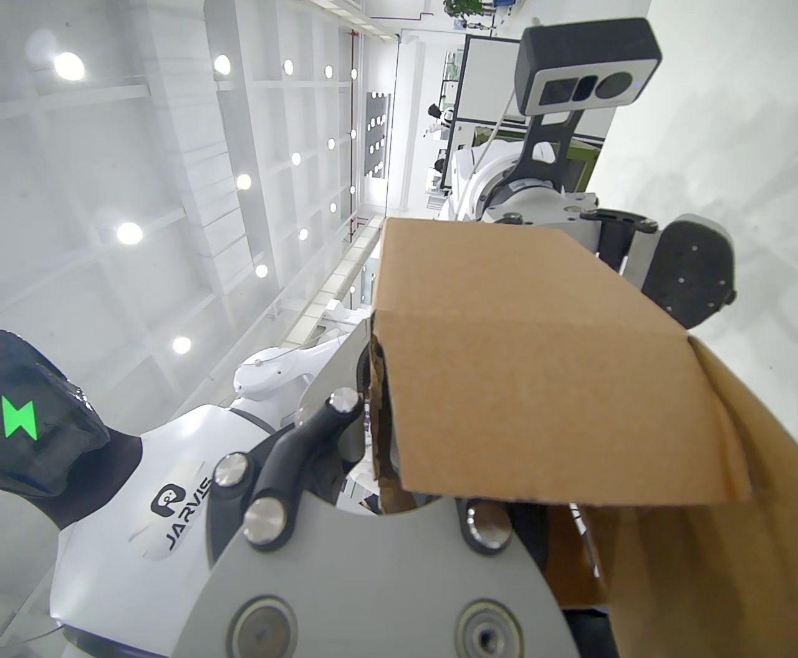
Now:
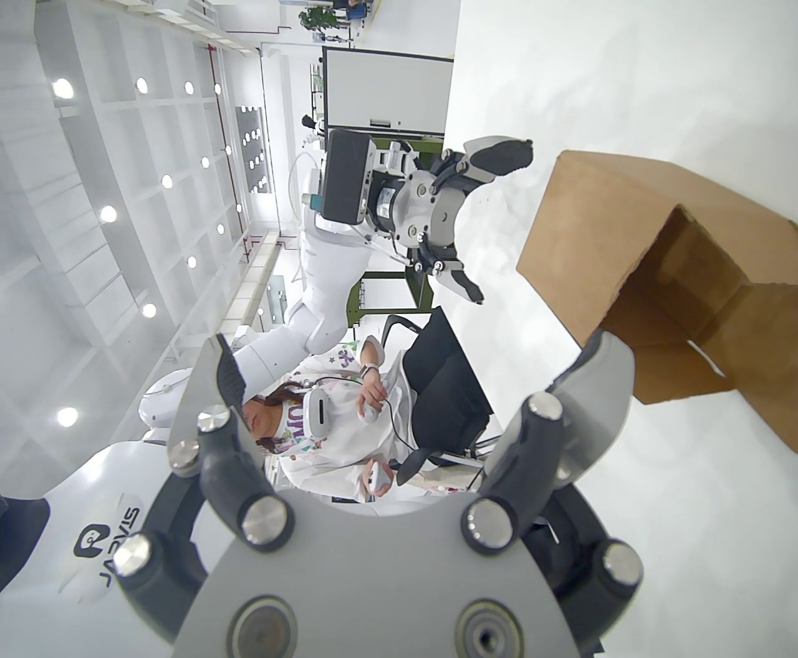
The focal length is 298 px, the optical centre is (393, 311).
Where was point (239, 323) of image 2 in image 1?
[331, 297]
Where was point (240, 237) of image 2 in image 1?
[348, 217]
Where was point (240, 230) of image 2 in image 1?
[349, 210]
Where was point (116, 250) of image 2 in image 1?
[246, 214]
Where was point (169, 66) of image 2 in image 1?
[314, 50]
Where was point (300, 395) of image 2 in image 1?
hidden
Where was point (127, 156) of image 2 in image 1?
[267, 132]
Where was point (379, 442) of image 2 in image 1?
hidden
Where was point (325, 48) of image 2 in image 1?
[468, 36]
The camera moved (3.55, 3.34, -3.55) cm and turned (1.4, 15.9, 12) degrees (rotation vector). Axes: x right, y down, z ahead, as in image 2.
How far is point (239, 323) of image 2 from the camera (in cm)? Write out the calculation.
In image 1: (331, 297)
Lens distortion: small
Without the rotation = (331, 297) rotated by (-1.4, -15.9, -12) degrees = (237, 327)
Disparity in y = 327 - 323 = 4 px, too small to triangulate
Depth by eye ~ 555.8 cm
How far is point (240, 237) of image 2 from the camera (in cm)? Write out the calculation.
In image 1: (348, 217)
Lens distortion: small
Without the rotation = (348, 217) rotated by (-1.4, -15.9, -12) degrees = (238, 238)
Disparity in x = 238 - 240 = -2 px, too small to triangulate
Depth by eye ~ 624.4 cm
